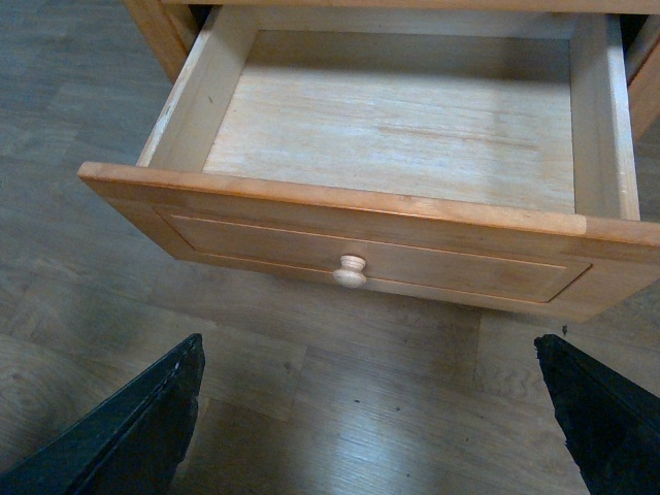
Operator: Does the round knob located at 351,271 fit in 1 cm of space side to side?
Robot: no
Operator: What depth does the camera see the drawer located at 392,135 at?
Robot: around 0.383 m
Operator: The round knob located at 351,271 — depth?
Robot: around 0.292 m
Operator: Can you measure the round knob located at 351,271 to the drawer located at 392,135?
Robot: around 0.159 m
